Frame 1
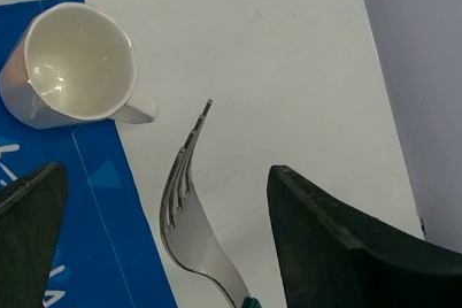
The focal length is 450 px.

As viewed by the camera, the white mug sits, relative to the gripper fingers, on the left.
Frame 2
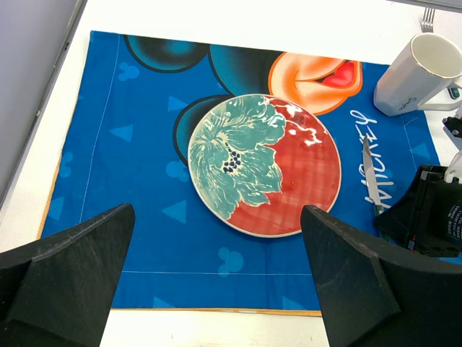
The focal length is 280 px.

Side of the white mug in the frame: right.
